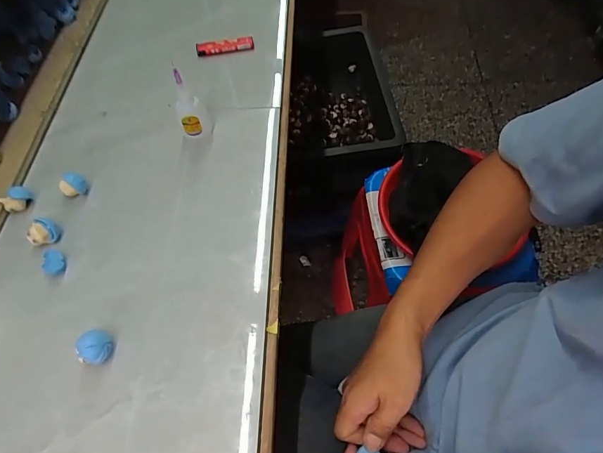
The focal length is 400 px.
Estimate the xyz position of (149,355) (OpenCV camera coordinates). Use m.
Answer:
(-0.134, 0.113, 0.349)

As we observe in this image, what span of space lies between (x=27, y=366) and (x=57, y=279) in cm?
8.2

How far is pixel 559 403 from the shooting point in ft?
0.977

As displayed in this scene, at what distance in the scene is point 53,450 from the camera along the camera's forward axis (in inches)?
12.43

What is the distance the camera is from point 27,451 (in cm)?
31.6

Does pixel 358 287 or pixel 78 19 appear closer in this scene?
pixel 78 19

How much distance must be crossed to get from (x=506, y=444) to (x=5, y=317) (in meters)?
0.448

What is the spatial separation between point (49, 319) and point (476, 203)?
0.435 metres

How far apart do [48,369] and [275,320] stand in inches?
7.99

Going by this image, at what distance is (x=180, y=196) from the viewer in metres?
0.434

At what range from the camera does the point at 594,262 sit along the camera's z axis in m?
1.100

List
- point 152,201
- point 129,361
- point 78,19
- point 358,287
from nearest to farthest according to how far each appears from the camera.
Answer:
point 129,361 → point 152,201 → point 78,19 → point 358,287

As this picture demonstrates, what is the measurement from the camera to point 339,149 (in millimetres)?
840

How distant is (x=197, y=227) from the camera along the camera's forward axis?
1.362ft

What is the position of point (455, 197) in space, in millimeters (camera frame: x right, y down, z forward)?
(169, -32, 442)

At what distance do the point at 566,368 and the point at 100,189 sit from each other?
471 mm

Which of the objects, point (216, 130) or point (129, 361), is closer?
point (129, 361)

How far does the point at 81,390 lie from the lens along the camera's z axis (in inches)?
13.27

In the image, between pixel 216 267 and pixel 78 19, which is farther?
pixel 78 19

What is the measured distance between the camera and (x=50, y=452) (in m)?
0.315

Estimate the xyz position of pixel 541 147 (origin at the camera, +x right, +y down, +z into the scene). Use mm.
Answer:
(221, -73, 371)

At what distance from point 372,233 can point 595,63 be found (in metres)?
1.245

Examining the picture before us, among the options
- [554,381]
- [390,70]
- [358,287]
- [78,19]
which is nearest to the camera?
[554,381]
